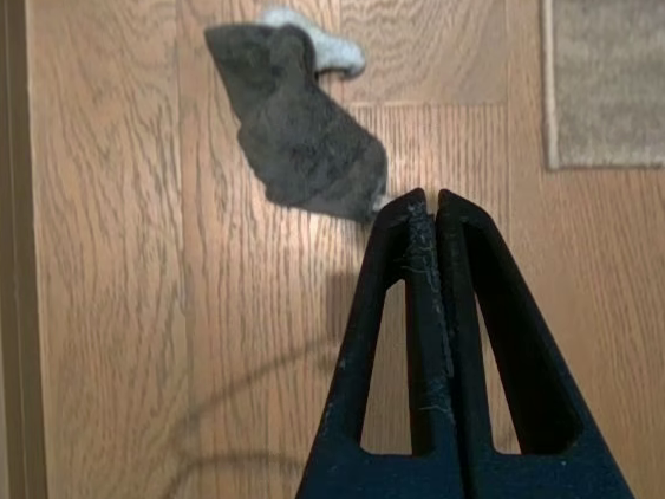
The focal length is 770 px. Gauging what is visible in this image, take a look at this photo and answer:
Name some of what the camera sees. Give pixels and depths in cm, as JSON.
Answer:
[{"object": "cloth", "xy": [299, 124], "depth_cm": 52.8}]

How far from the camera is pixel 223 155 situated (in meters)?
0.61

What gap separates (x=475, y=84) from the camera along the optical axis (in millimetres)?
595

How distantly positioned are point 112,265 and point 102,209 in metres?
0.04

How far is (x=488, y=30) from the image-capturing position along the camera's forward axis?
0.59 meters

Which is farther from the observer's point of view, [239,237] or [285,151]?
[239,237]

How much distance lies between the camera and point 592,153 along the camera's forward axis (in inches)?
23.18

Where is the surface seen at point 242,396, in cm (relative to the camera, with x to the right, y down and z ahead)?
(-7.1, 11.7, 61.5)

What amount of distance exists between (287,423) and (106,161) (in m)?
0.25

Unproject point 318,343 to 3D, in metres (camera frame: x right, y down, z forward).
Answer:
(-0.011, 0.075, 0.611)

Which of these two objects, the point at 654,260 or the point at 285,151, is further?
the point at 654,260

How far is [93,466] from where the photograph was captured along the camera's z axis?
0.62 m

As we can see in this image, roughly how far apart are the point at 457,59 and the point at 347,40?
8.7cm

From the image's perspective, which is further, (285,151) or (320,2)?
(320,2)

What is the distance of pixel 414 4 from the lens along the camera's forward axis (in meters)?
0.59

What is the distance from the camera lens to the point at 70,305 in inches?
24.18

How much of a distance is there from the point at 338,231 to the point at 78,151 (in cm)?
21.0

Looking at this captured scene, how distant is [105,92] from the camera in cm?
60.6
